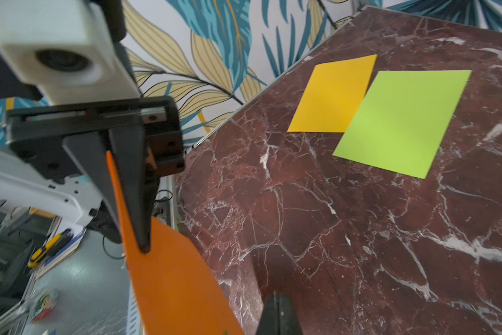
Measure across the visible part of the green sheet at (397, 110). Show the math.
Actual size ≈ 15.5 cm
Endpoints: (364, 96), (444, 131)
Apparent size = √((444 - 364)² + (131 - 96)²) = 87 px
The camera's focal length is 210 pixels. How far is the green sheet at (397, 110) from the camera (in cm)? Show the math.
Distance from the camera = focal length · actual size / apparent size = 210 · 15.5 / 87 = 37.4 cm
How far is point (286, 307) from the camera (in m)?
0.084
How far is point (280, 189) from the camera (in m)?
0.412
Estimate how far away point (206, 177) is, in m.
0.542
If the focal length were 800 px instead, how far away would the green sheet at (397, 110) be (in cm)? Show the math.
Distance from the camera = focal length · actual size / apparent size = 800 · 15.5 / 87 = 142.5 cm
